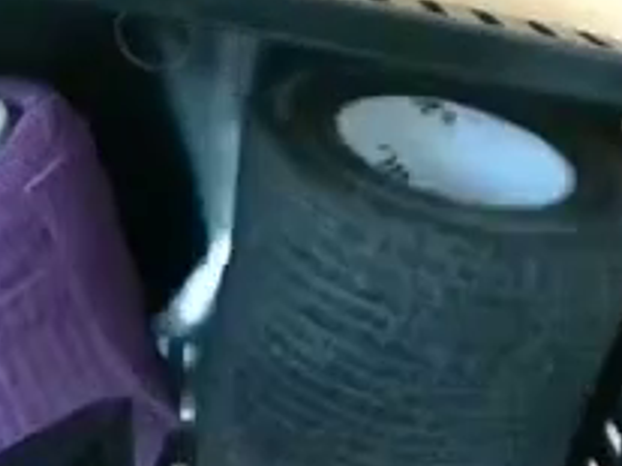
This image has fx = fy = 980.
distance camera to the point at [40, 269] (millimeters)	114
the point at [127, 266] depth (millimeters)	129
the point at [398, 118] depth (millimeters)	121
